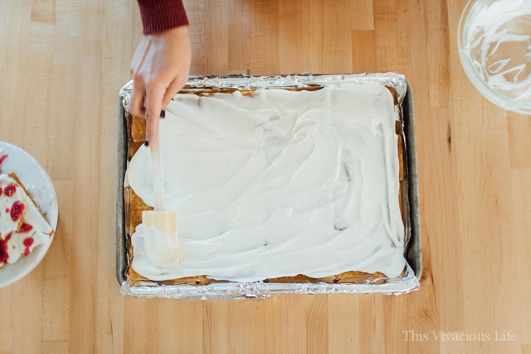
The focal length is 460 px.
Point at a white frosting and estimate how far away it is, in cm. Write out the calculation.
Location: (277, 184)
Endpoints: (137, 193), (396, 176)
Size in the image = √((396 − 137)² + (193 − 176)²) = 260 px
Actual size ≈ 39.4 cm
Distance from the camera = focal length × actual size ÷ size in the image = 460 × 39.4 ÷ 260 = 69.7 cm
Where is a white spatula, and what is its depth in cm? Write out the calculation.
Location: (159, 218)
Endpoints: (158, 133), (163, 266)
Size in the image = √((163 − 158)² + (266 − 133)²) = 133 px
Actual size ≈ 19.2 cm
Distance from the camera = focal length × actual size ÷ size in the image = 460 × 19.2 ÷ 133 = 66.4 cm
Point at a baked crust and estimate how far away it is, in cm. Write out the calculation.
Location: (140, 206)
Endpoints: (124, 194), (406, 215)
Size in the image = √((406 − 124)² + (215 − 194)²) = 283 px
Actual size ≈ 43.2 cm
Distance from the camera = focal length × actual size ÷ size in the image = 460 × 43.2 ÷ 283 = 70.2 cm
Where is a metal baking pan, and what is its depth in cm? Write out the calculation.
Location: (411, 172)
Endpoints: (116, 195), (418, 184)
Size in the image = √((418 − 116)² + (195 − 184)²) = 302 px
Actual size ≈ 45.9 cm
Distance from the camera = focal length × actual size ÷ size in the image = 460 × 45.9 ÷ 302 = 69.9 cm
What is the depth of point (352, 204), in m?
0.702
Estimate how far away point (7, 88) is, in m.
0.821
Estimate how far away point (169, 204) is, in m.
0.697
